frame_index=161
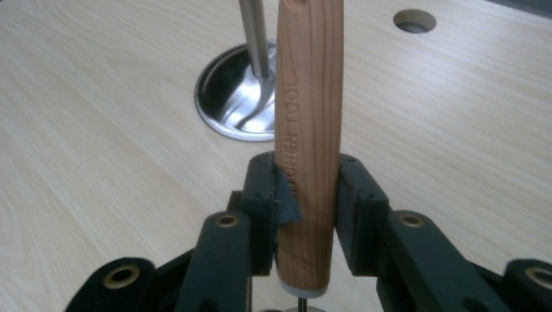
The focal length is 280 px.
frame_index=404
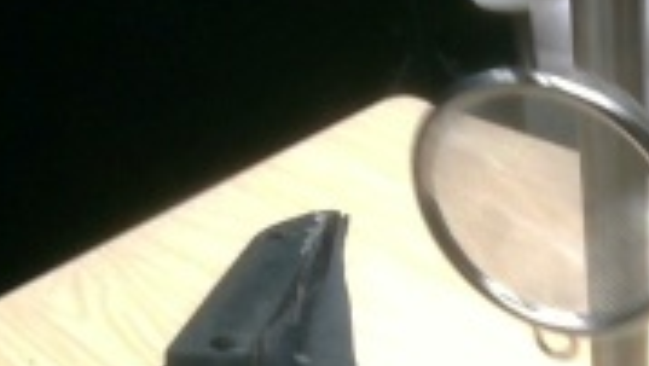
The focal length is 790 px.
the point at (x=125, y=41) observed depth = 1077 mm
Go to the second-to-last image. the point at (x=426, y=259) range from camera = 57 mm
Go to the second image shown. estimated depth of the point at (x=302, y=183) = 652 mm
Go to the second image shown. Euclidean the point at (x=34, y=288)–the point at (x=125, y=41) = 535 mm
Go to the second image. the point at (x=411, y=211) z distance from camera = 583 mm
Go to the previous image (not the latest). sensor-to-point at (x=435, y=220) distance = 219 mm
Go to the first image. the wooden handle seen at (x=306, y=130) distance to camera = 84 mm
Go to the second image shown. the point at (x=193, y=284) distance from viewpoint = 567 mm
